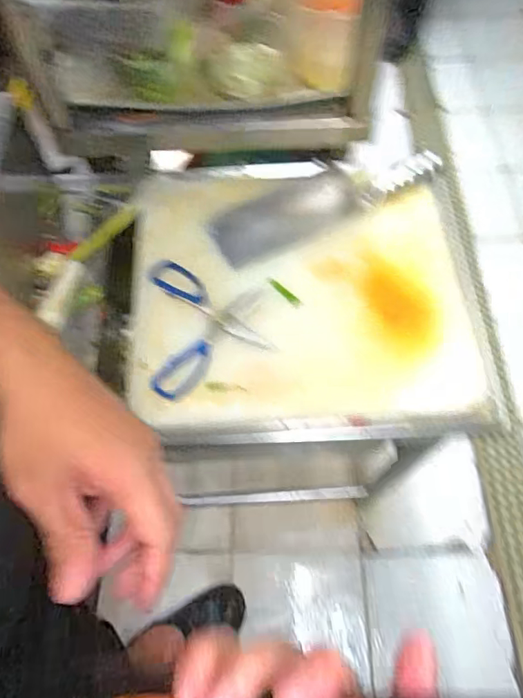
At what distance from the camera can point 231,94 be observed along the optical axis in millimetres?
639

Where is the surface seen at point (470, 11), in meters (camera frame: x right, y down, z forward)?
(0.840, -1.352, 1.986)

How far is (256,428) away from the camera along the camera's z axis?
0.57 m

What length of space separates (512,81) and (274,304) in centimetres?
178.1

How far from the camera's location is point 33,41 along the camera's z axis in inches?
23.08

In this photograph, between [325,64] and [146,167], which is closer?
[325,64]

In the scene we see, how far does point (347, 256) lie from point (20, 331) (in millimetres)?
442

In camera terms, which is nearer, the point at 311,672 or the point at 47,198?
the point at 311,672

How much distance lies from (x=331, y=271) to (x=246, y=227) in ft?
0.41

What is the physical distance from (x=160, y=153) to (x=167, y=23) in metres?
0.16

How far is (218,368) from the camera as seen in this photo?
1.901 feet

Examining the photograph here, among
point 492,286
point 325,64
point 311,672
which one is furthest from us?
point 492,286

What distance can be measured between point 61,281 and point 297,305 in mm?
301

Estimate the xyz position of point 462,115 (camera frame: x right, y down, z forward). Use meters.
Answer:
(0.724, -0.839, 1.811)

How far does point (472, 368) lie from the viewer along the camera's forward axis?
22.84 inches

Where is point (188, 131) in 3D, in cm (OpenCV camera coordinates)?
(-9.3, -27.9, 64.8)

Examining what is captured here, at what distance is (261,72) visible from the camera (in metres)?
0.64

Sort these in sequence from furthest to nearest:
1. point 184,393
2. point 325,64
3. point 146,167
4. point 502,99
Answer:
1. point 502,99
2. point 146,167
3. point 325,64
4. point 184,393

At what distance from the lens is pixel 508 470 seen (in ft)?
4.30

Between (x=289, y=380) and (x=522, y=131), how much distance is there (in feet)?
5.40

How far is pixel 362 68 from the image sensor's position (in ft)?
2.02

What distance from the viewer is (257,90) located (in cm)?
64.1

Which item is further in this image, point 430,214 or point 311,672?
point 430,214
